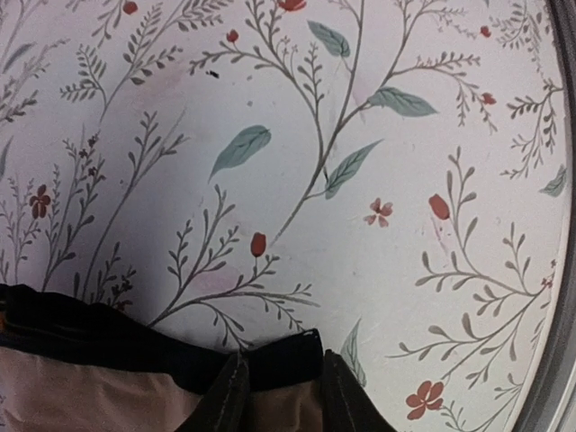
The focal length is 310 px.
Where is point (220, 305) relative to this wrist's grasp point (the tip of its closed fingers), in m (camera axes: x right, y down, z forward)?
(-0.023, -0.019, 0.010)

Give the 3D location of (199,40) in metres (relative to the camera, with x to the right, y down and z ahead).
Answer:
(-0.036, -0.073, 0.113)

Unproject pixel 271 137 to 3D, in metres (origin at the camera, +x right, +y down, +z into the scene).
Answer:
(-0.005, -0.027, 0.110)

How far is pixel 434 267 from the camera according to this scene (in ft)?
0.349

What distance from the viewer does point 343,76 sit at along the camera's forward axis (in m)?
0.113

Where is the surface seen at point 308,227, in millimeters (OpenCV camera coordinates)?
(8, 5, 107)

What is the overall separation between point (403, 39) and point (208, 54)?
86mm

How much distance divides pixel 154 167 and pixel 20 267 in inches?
3.29

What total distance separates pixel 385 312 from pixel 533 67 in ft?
0.505

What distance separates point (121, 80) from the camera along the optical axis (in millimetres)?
111

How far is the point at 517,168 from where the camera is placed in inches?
4.38

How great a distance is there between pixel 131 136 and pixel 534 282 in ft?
0.610

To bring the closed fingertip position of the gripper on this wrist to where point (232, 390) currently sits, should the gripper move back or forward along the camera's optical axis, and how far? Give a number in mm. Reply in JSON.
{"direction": "back", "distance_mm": 21}

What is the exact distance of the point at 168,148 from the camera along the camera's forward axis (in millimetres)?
109

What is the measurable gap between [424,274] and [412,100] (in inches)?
2.72

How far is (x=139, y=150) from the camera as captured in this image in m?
0.108

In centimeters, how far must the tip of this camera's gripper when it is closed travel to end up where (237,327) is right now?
2.2

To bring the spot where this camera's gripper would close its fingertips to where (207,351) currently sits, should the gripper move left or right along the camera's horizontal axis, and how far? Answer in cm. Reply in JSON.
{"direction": "left", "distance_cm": 2.8}

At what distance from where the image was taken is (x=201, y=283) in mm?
104

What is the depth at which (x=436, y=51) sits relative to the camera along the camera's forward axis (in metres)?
0.115

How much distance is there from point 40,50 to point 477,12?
0.237 meters

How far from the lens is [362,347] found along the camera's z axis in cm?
10.3
